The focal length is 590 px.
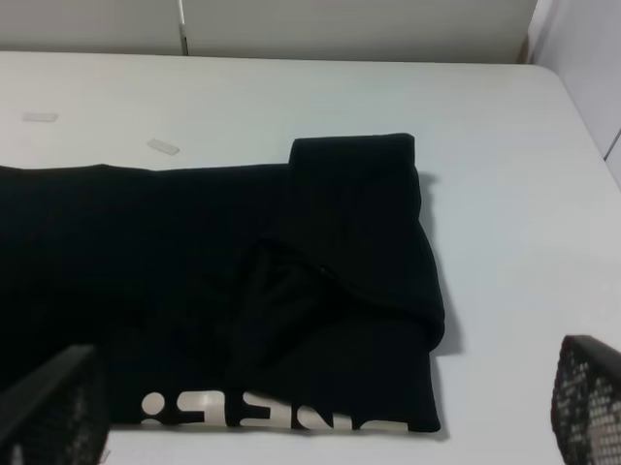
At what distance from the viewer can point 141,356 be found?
0.409 meters

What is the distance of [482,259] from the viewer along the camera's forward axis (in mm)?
493

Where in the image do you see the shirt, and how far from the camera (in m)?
(244, 263), 0.448 m

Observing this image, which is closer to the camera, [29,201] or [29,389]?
[29,389]

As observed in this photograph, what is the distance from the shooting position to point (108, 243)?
1.557 ft

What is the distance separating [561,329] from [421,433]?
144 millimetres

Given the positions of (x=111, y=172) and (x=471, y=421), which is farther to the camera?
(x=111, y=172)

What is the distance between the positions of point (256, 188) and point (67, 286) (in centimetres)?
17.4

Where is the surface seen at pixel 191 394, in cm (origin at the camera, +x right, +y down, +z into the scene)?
(-8.0, 10.7, 39.3)

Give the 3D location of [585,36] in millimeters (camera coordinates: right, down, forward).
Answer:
(290, -210, 634)

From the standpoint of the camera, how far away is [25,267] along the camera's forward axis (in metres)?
0.454

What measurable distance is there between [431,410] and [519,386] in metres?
0.073

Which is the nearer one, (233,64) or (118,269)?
(118,269)

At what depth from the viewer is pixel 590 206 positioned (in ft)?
1.782

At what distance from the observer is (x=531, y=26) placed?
28.57 inches

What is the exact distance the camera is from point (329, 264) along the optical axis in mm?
431

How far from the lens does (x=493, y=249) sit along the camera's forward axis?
1.645ft

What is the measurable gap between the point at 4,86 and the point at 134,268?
309 mm
